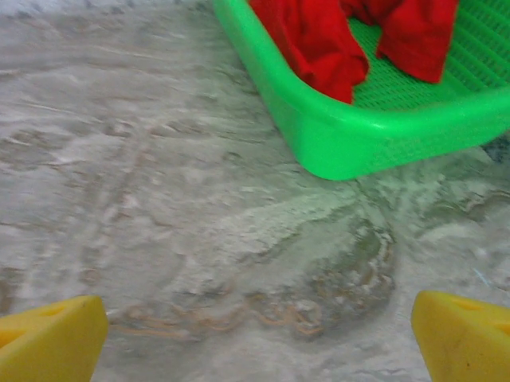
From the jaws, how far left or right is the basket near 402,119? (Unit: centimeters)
Right 7.6 centimeters.
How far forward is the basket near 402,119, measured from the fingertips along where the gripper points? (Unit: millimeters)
About 93 millimeters.
